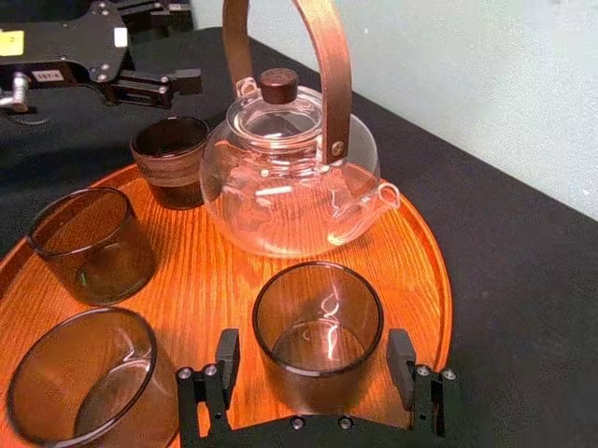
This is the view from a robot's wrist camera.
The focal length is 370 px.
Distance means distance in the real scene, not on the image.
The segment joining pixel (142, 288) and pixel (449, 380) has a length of 22.0cm.
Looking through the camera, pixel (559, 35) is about 28.2cm away.
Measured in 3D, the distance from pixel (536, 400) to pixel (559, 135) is 22.2cm.
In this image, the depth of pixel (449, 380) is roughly 14.8cm.
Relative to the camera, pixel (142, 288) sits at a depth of 27.5cm.
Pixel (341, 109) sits 20.8cm from the camera.
